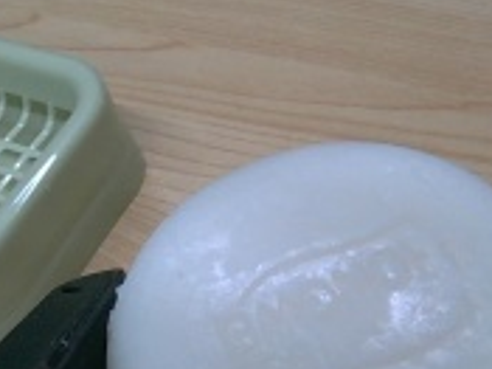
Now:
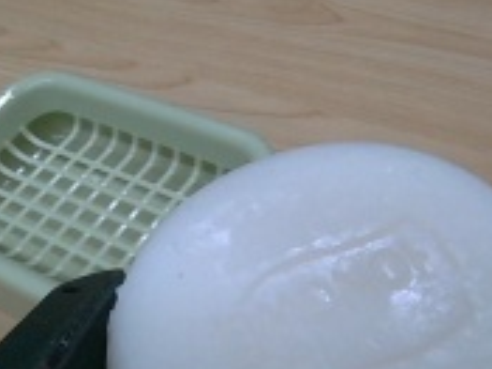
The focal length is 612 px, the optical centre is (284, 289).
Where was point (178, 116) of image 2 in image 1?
out of view
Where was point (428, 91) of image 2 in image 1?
[301, 11]
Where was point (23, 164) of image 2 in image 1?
out of view
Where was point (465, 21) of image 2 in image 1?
out of view
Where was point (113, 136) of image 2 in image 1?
out of view
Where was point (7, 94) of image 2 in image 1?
out of view
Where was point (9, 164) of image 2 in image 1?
out of view
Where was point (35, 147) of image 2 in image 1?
out of view
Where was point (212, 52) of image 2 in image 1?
out of view
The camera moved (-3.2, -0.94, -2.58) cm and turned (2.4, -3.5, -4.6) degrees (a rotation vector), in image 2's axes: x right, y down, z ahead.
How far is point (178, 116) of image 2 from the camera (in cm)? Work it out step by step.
Same point in image 1: out of view, so can't triangulate
Depth by eye ≈ 21.3 cm
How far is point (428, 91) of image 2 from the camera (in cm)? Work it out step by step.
Same point in image 1: (301, 11)
Lens distortion: small
With the camera's turn undone = (301, 11) rotated by (-2.4, 3.5, 4.6) degrees = (359, 44)
Disparity in x = 359 − 428 = -69 px
Pixels from centre = 359 − 284 = 75 px
Depth = (focal length × move right − pixels from centre × move ahead) ÷ disparity = (612 × (-3.2) − 75 × (-2.58)) ÷ (-69) = (-1958.4 − (-193.5)) ÷ (-69) = -1764.9 ÷ (-69) = 25.6 cm
